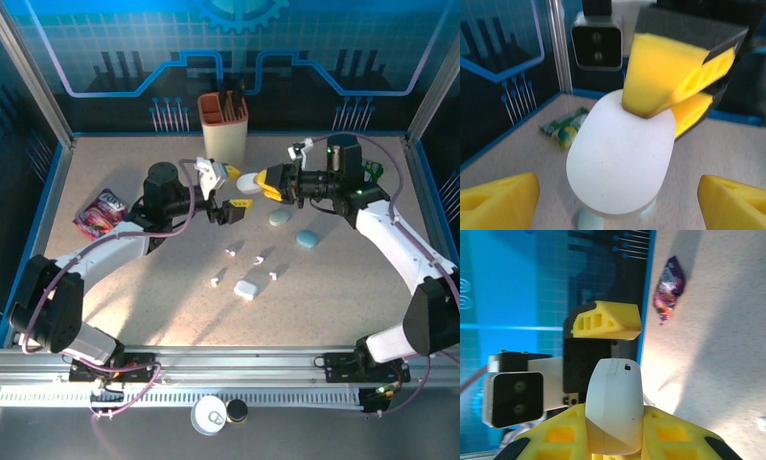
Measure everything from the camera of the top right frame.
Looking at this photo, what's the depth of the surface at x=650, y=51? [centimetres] approx. 9 centimetres
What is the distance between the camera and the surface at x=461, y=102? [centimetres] approx. 47 centimetres
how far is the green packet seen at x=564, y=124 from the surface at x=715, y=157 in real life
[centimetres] approx. 40 centimetres
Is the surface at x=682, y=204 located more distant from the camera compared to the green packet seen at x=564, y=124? no
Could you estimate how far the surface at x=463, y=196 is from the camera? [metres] approx. 0.07 metres
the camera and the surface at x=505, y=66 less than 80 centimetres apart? yes
